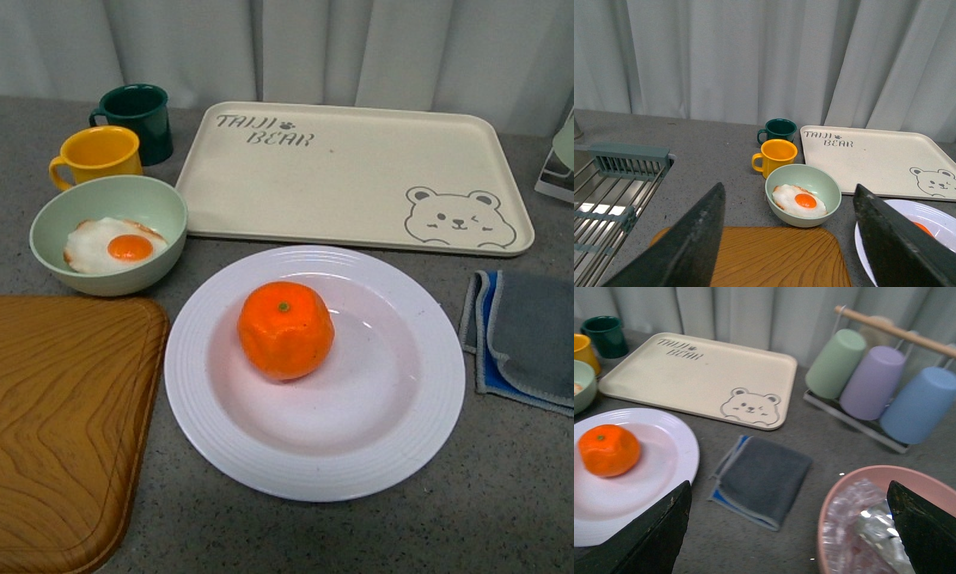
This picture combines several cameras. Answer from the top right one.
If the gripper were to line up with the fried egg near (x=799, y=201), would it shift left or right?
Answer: right
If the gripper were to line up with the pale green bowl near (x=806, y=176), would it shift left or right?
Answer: right
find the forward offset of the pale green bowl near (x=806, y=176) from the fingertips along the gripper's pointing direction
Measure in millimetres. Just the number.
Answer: 305
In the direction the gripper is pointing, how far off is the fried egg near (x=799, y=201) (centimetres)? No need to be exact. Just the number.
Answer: 25
